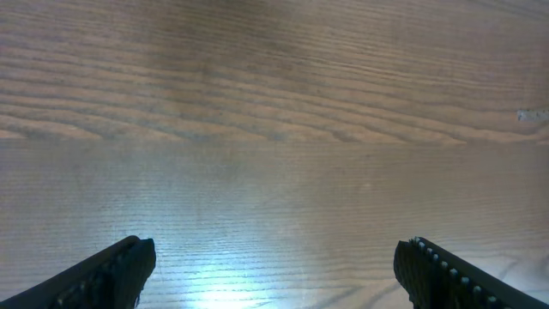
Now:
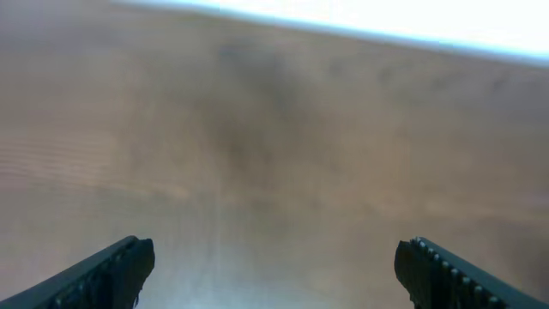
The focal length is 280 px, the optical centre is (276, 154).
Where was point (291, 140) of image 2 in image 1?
[242, 36]
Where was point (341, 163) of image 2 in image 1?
[315, 72]
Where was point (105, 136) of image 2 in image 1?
out of view
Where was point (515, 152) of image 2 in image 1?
[523, 55]
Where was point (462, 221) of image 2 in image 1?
[451, 143]
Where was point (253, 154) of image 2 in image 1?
[183, 60]
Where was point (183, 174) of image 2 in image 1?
[68, 96]
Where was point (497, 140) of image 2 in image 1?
[507, 39]
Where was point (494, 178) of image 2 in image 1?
[493, 90]
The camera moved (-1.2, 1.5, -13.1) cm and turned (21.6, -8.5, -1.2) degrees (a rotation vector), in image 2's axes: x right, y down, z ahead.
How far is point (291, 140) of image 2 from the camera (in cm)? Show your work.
In image 1: (242, 36)
Lens distortion: small
With the camera's turn undone = (242, 36) rotated by (-21.6, 8.5, 1.2) degrees = (286, 148)
Parallax in y = 148 - 140 = 8 px, too small to triangulate
Estimated depth ≈ 45.3 cm
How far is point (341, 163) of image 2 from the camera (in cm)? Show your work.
In image 1: (315, 72)
Lens distortion: small
With the camera's turn undone = (315, 72) rotated by (-21.6, 8.5, 1.2) degrees = (357, 180)
Parallax in y = 180 - 163 = 17 px
Pixels from centre = 180 - 154 = 26 px
Depth = (focal length × move down - pixels from centre × move ahead) / parallax = (280 × 1.5 - 26 × (-13.1)) / 17 = (420 - (-340.6)) / 17 = 760.6 / 17 = 44.7 cm
